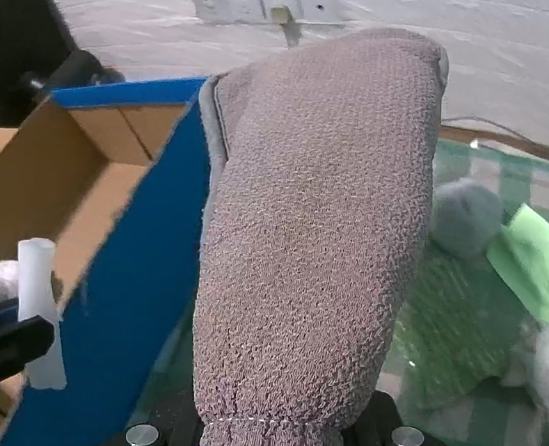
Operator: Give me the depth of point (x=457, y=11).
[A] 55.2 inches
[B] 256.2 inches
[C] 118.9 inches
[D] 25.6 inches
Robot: D
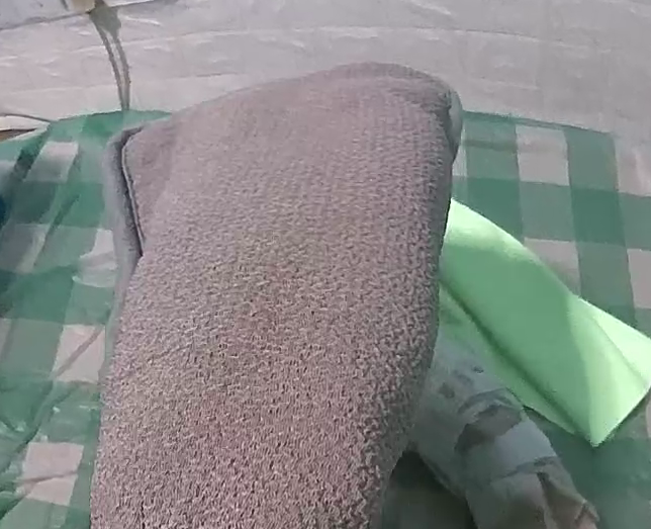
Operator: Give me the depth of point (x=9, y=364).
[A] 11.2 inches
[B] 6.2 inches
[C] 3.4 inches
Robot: A
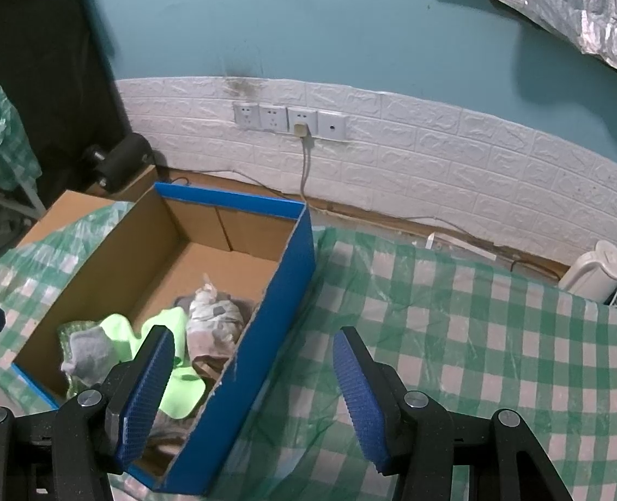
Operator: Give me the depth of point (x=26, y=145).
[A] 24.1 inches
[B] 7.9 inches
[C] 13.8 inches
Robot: A
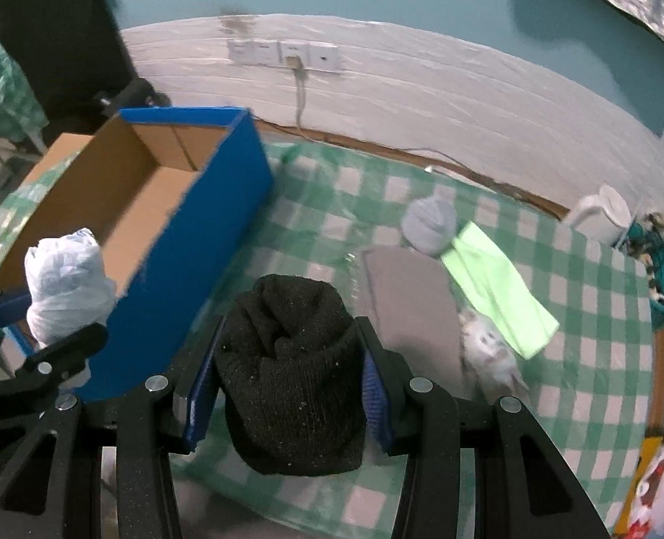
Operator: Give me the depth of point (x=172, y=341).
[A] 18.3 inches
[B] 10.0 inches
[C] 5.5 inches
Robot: B
